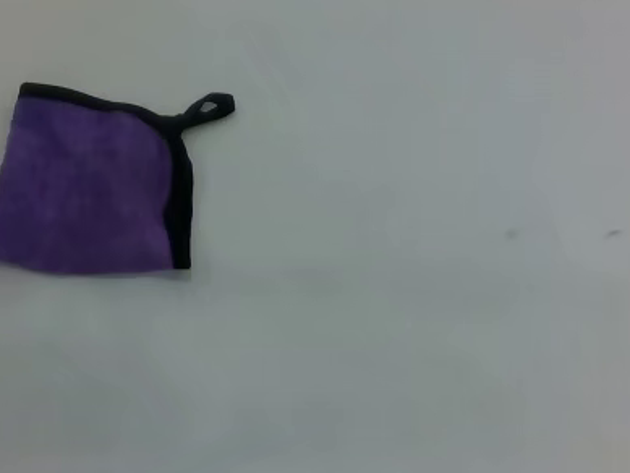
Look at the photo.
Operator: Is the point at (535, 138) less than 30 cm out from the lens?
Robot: No.
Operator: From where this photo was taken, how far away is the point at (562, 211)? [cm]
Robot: 59.4
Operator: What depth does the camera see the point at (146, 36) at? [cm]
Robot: 64.3
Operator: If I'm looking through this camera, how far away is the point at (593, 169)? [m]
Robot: 0.613
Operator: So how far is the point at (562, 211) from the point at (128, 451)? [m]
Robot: 0.288
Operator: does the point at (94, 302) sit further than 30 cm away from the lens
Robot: Yes.
